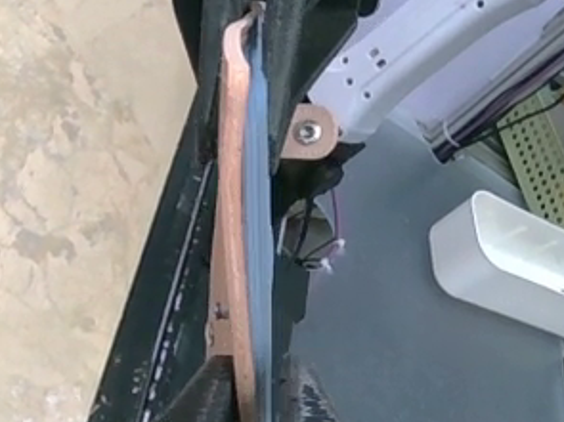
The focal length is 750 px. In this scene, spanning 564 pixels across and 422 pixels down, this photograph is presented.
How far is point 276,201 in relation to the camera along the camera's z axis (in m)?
0.678

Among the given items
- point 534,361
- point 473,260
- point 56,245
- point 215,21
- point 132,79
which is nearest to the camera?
point 215,21

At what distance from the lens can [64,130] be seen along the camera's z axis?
655 mm

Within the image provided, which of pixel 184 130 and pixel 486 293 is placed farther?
pixel 486 293

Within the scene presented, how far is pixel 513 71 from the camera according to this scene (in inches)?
36.19

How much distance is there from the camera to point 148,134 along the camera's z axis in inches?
28.16

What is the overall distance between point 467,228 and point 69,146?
0.427m

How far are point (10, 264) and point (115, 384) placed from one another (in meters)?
0.119

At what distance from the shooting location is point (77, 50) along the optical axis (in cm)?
71.7

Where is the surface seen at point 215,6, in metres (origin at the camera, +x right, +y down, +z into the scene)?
(-0.015, -0.045, 0.165)

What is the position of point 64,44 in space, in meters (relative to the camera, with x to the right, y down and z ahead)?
(-0.204, -0.156, 0.711)

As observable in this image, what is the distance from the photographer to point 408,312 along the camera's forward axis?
787mm

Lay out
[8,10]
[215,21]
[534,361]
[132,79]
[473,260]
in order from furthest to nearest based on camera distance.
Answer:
[534,361], [473,260], [132,79], [8,10], [215,21]

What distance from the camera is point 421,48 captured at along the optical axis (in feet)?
1.847

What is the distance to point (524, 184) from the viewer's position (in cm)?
106.0

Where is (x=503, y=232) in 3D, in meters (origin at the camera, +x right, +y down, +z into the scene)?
(0.266, 0.026, 0.885)

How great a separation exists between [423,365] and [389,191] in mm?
223

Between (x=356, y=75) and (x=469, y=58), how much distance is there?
1.276 ft

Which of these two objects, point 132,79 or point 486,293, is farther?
point 486,293

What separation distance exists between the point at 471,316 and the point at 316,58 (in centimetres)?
70.2

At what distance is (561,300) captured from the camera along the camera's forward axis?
846mm

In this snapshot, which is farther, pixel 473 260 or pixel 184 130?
pixel 473 260

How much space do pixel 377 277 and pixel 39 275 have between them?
36.2cm
